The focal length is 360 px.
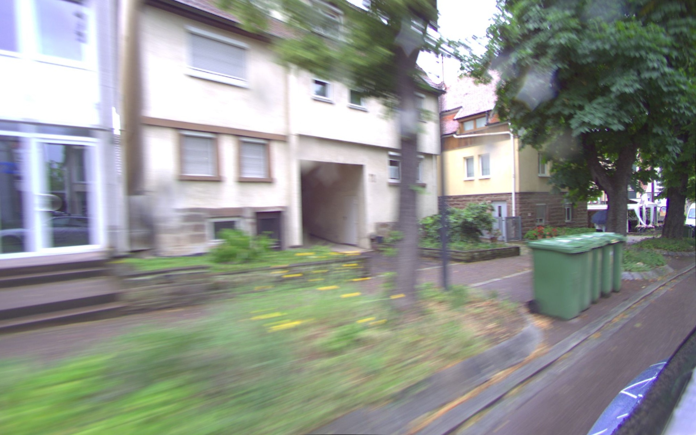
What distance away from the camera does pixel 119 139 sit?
7815mm

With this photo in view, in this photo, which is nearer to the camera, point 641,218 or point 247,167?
point 247,167

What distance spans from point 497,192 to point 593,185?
26.5 feet

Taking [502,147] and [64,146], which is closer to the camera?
[64,146]

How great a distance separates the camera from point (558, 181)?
429 inches

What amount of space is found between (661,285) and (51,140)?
12.4 meters

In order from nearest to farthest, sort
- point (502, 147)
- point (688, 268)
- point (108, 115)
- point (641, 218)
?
point (108, 115)
point (688, 268)
point (502, 147)
point (641, 218)

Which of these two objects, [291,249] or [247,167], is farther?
[247,167]

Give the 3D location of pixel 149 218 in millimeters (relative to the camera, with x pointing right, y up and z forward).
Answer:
(-4513, -102, 8359)

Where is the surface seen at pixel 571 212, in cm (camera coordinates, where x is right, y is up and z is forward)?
(1428, 2, 2250)

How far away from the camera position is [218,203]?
9.61 m

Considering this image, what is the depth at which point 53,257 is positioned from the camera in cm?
694

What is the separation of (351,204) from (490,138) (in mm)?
10515

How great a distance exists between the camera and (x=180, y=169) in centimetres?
895

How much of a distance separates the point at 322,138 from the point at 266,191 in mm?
2824

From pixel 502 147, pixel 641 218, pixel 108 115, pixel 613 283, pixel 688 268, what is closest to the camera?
pixel 613 283

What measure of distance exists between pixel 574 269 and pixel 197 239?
8119 millimetres

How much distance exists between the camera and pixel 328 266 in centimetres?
747

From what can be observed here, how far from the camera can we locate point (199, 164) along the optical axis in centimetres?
941

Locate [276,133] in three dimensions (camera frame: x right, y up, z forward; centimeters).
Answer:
(-201, 229, 1077)

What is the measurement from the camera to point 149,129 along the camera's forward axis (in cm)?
848

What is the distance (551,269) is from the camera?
5165 millimetres

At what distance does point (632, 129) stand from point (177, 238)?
1389cm
